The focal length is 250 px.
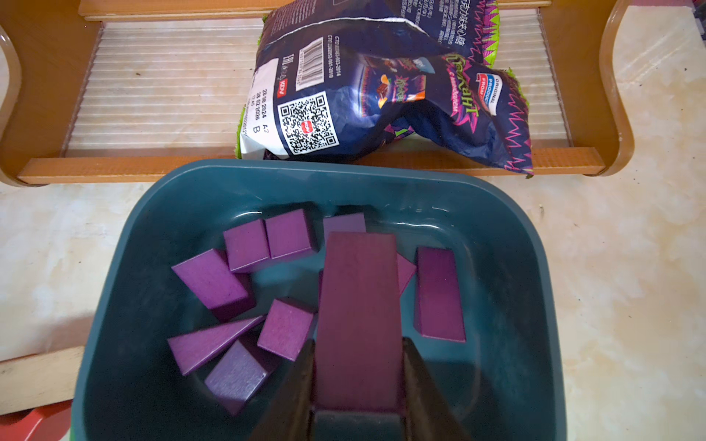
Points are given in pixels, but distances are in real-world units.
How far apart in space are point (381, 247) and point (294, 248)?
0.301ft

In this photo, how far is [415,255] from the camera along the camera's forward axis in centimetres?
19.6

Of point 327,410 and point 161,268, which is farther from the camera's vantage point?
point 161,268

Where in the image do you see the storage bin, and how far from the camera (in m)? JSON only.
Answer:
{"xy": [126, 267], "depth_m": 0.144}

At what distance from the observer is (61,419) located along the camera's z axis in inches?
6.68

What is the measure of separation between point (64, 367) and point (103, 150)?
0.172 metres

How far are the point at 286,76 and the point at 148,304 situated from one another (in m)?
0.163

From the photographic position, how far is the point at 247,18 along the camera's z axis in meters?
0.272

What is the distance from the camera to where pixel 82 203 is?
22.2cm

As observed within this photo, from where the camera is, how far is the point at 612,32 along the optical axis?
19.3 cm

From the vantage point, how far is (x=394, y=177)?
151 mm

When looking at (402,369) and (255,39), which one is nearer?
(402,369)

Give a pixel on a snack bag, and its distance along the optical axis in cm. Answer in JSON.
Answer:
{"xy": [382, 95], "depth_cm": 14.2}

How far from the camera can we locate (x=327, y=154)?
16.7 centimetres

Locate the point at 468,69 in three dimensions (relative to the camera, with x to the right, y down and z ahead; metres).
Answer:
(0.074, -0.087, 0.161)

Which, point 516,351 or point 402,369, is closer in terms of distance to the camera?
point 402,369

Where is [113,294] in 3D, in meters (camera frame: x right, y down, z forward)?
(-0.135, 0.043, 0.138)

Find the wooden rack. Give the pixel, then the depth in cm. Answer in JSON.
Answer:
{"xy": [114, 168], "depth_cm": 20.2}

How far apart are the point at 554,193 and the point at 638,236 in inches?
2.81

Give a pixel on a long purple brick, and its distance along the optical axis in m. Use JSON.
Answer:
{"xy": [359, 316], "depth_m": 0.088}

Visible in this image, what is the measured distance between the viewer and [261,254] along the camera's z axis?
17.5 cm
